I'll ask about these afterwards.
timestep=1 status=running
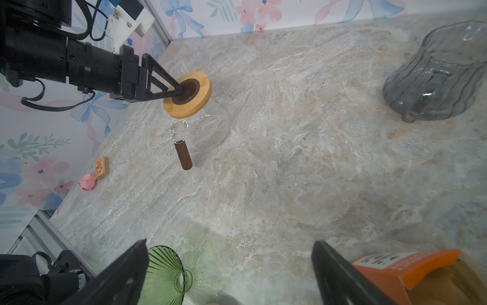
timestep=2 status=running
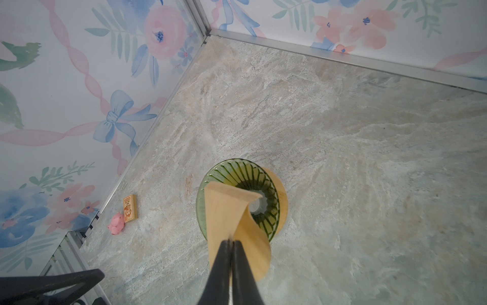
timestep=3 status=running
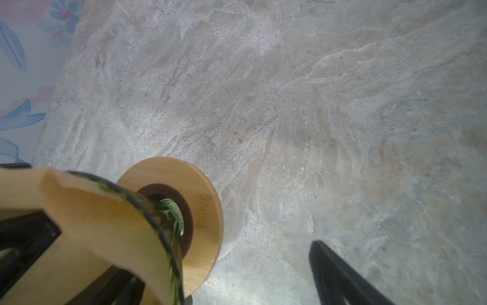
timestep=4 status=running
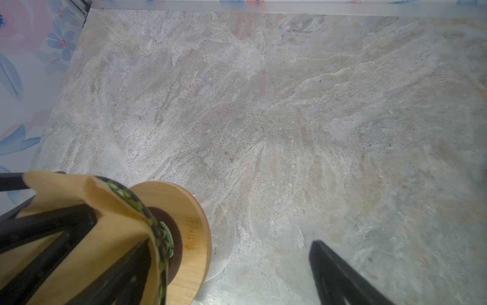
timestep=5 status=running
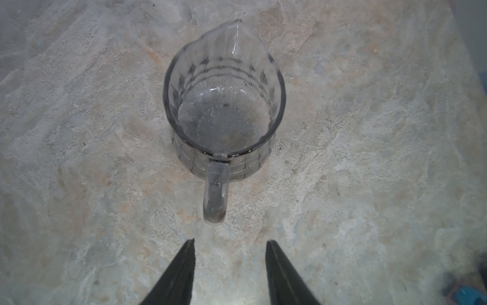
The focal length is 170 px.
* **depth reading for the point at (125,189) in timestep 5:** 0.19 meters
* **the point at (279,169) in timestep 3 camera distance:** 0.23 meters
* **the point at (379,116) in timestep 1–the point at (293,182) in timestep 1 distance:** 0.19 meters
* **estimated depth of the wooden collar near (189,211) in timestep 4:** 0.14 meters
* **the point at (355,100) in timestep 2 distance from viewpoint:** 0.35 meters
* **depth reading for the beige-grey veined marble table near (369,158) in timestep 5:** 0.21 meters
